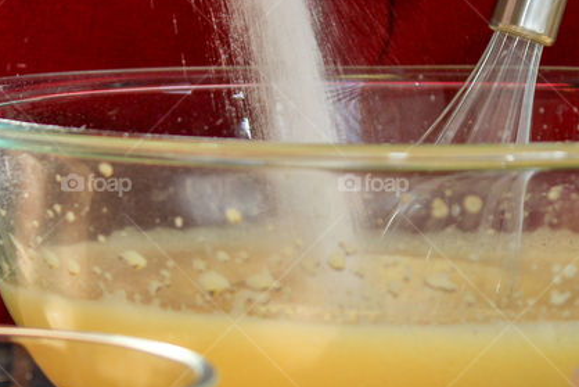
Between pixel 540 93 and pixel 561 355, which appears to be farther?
pixel 540 93

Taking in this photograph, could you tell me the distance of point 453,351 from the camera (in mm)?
453

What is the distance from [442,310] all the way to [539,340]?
0.03 m

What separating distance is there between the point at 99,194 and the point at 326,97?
195 millimetres

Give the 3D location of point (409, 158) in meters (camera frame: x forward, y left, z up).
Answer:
(0.41, -0.04, 0.01)

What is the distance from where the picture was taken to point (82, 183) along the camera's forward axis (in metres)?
0.48

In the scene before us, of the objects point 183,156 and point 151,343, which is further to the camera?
point 183,156

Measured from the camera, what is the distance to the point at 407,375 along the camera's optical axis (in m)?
0.46

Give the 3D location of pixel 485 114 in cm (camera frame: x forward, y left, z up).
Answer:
(64, -9, 4)

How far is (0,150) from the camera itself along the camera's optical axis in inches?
19.8

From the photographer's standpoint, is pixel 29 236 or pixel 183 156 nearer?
pixel 183 156

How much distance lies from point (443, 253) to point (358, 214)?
0.10 feet

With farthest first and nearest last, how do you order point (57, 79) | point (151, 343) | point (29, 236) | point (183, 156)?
point (57, 79) → point (29, 236) → point (183, 156) → point (151, 343)

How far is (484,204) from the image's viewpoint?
0.45m

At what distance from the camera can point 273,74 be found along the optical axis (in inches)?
25.8

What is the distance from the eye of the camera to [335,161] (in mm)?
414

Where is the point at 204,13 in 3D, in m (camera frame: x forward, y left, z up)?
(0.88, 0.05, 0.12)

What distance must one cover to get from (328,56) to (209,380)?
53 centimetres

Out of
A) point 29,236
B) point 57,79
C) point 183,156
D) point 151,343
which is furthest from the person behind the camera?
point 57,79

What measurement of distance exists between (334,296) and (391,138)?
21 centimetres

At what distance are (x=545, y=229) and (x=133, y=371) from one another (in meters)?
0.16

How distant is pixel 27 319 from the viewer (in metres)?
0.53

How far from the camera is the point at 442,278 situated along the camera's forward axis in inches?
18.2
